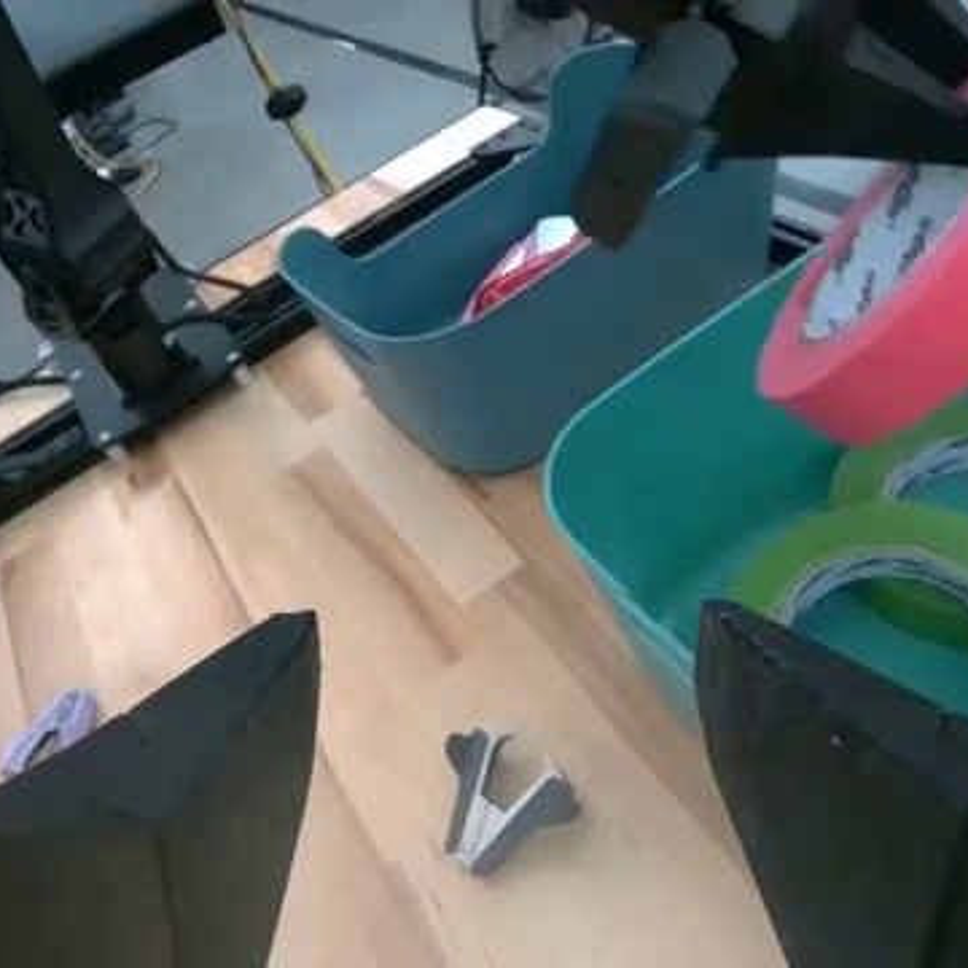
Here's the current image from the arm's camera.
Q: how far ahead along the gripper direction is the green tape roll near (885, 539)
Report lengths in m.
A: That'd be 0.210 m.
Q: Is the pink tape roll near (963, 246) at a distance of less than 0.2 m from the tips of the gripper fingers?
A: yep
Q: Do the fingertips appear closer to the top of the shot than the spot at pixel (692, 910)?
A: Yep.
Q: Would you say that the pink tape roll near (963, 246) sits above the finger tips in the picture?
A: Yep.
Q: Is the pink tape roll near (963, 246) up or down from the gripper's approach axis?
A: In the end effector's frame, the vertical direction toward the pink tape roll near (963, 246) is up.
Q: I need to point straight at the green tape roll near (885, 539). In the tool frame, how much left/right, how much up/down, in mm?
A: It's 163 mm right and 79 mm down in the gripper's frame.
